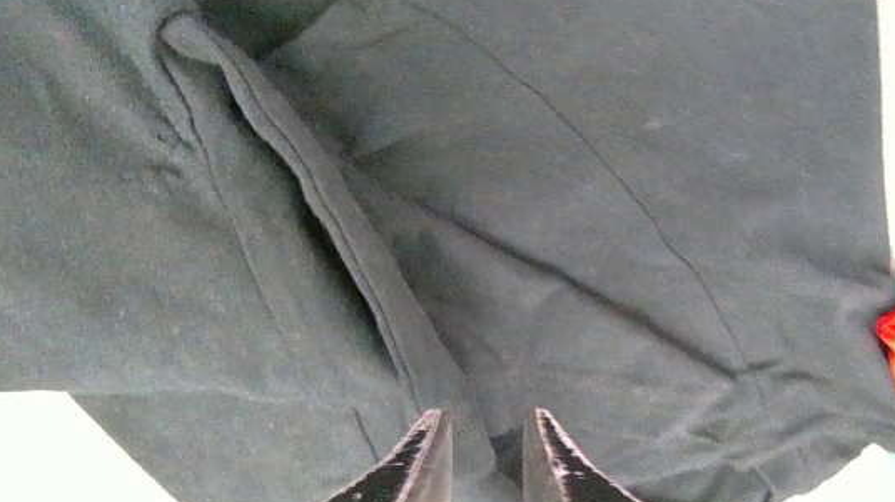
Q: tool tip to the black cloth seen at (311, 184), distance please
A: approximately 6.6 cm
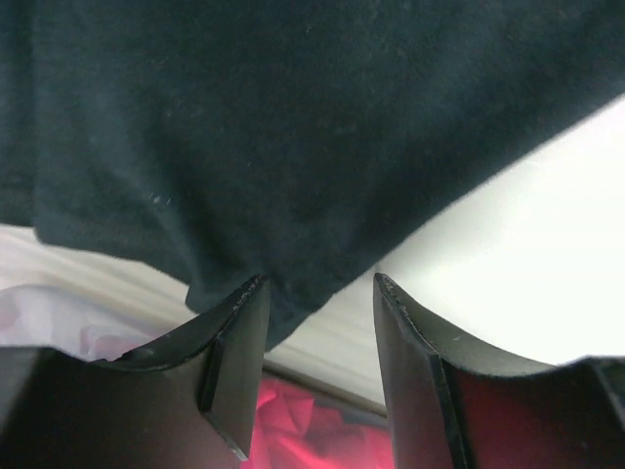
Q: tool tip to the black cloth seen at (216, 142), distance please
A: approximately 6.6 cm
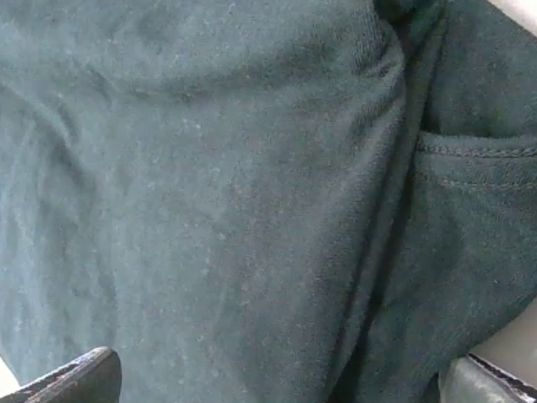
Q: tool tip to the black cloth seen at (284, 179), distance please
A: approximately 4.9 cm
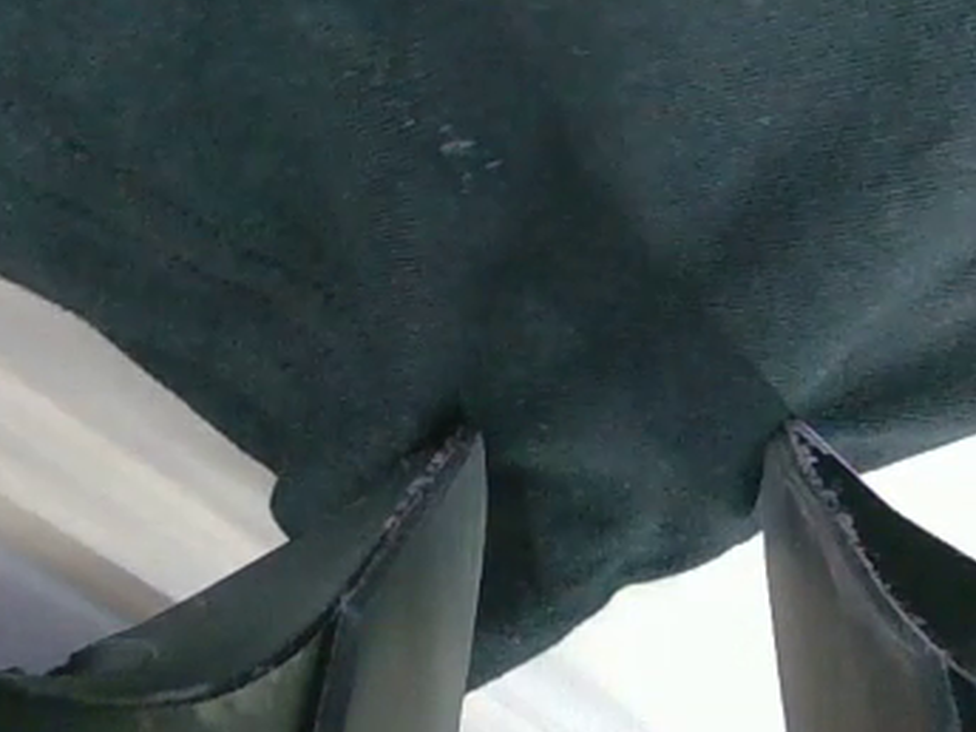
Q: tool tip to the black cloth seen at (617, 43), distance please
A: approximately 5.9 cm
